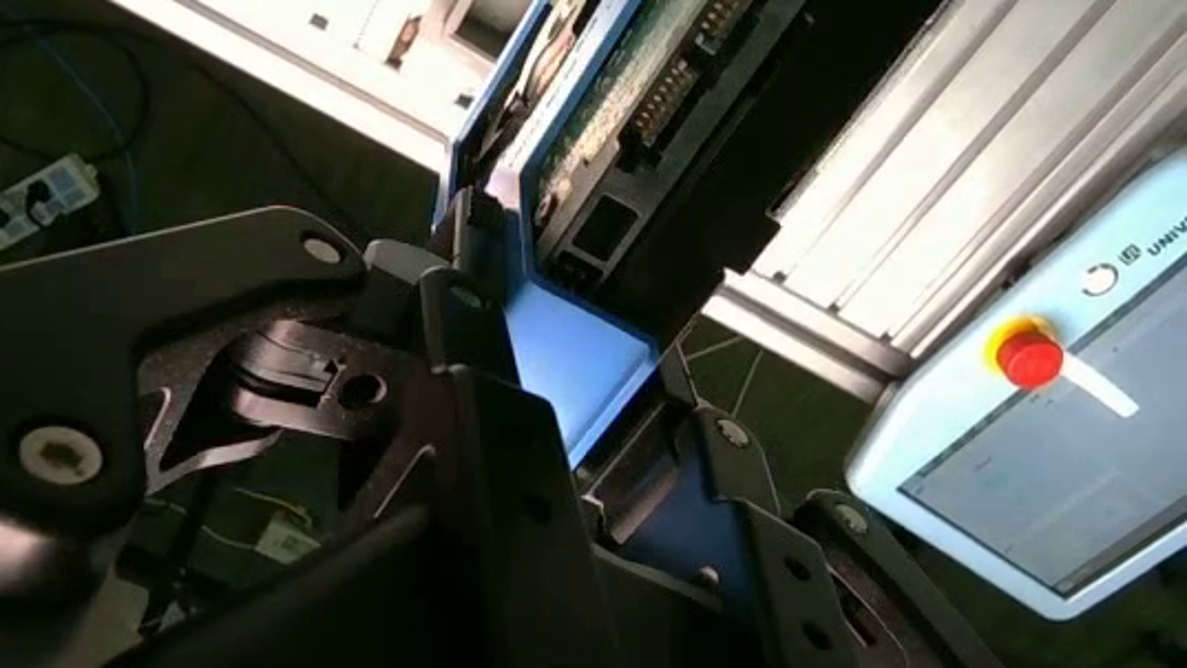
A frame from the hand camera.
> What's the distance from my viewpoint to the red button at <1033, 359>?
~44.4 cm.
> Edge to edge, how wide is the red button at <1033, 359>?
~2.9 cm.
